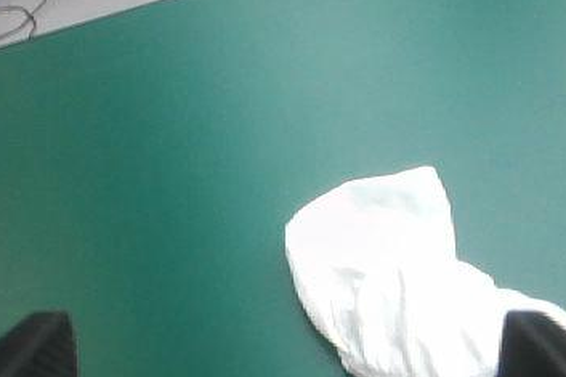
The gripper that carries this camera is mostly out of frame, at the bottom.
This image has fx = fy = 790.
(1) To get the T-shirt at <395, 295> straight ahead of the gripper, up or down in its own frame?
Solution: Move the gripper down.
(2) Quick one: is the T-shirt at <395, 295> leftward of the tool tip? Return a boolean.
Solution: false
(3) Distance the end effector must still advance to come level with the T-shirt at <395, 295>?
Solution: That'd be 304mm.
